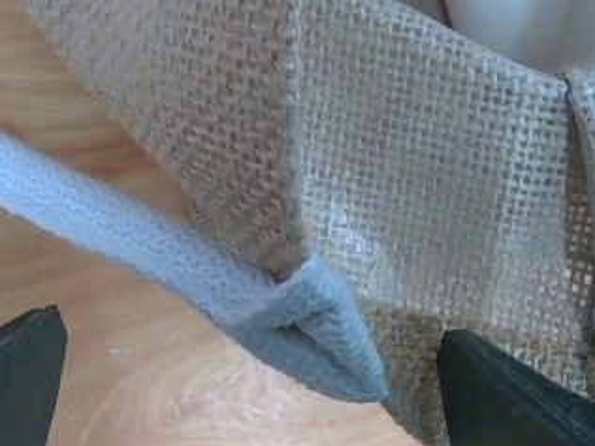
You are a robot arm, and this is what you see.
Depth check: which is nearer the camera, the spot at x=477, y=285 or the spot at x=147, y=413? The spot at x=477, y=285 is closest.
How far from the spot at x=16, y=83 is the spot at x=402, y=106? 6.1 inches or so.
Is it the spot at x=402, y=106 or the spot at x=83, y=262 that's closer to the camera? Going with the spot at x=402, y=106.
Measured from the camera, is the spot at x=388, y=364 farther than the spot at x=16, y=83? nope
